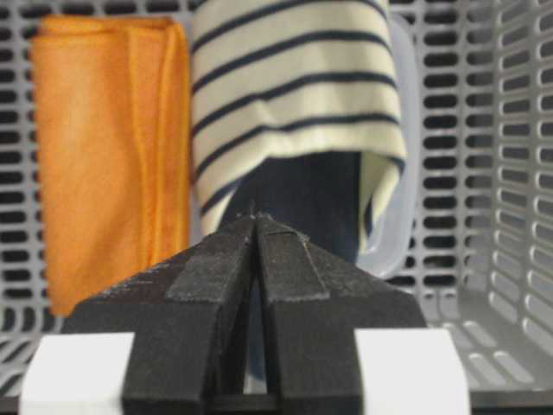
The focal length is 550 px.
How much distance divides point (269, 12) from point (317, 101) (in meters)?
0.052

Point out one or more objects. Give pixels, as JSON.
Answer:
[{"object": "clear container", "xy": [399, 215]}]

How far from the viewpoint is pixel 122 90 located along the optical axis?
1.001 feet

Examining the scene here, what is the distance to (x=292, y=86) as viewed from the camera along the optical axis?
280mm

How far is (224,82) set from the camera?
0.938 feet

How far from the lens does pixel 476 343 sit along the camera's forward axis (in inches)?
14.54

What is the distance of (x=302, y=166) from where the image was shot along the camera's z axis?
31.0cm

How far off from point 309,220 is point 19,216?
234 mm

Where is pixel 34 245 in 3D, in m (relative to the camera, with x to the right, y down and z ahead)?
(-0.171, 0.030, 0.405)

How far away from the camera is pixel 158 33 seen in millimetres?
300

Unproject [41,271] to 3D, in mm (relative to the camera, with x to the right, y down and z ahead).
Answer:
(-168, 51, 410)

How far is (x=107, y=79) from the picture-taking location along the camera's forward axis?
306mm

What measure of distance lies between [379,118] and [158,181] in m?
0.127

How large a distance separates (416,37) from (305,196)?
5.53 inches

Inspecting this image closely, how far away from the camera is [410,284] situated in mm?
413
